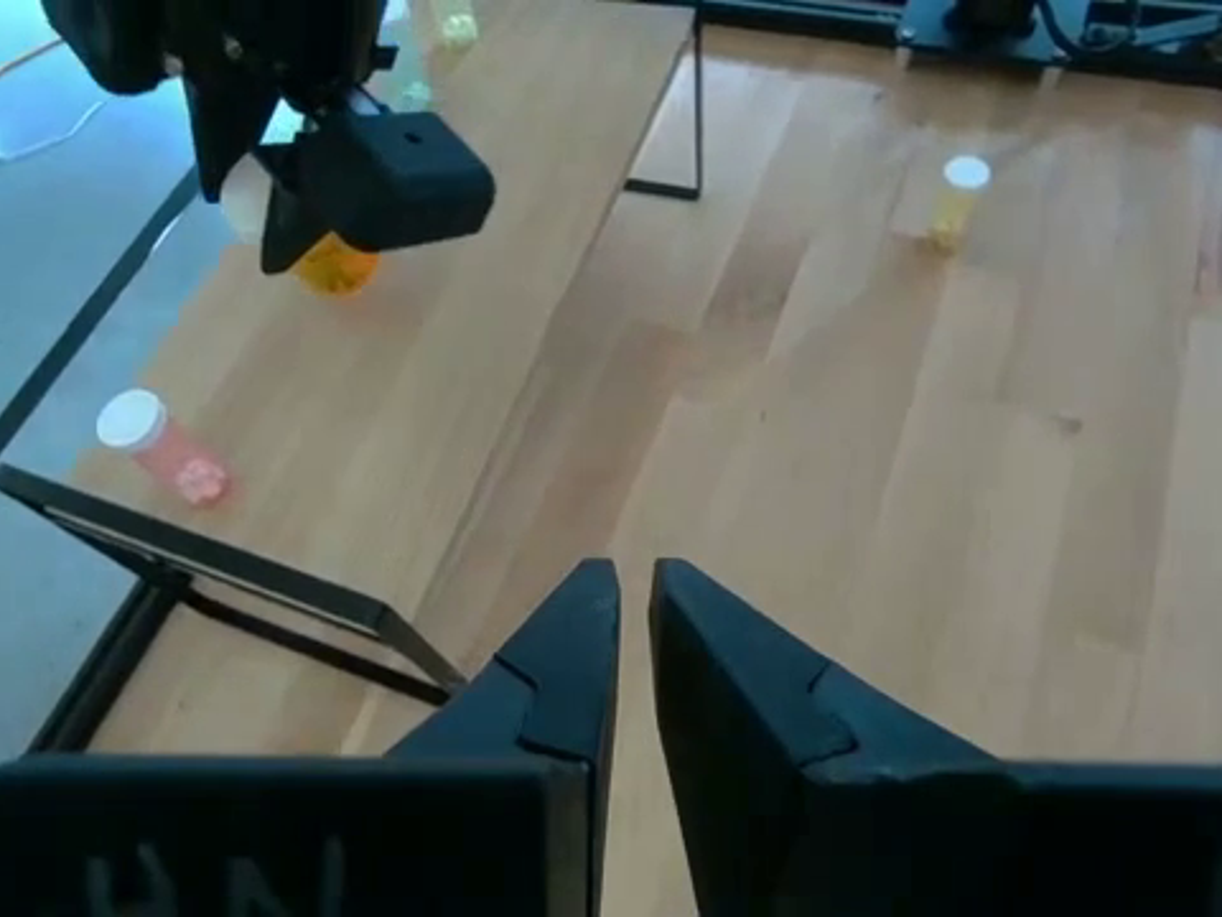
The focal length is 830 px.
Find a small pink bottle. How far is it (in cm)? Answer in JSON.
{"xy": [141, 431], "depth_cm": 32.4}
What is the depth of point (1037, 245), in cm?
54.2
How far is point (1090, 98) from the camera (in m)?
0.594
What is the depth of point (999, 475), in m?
0.471
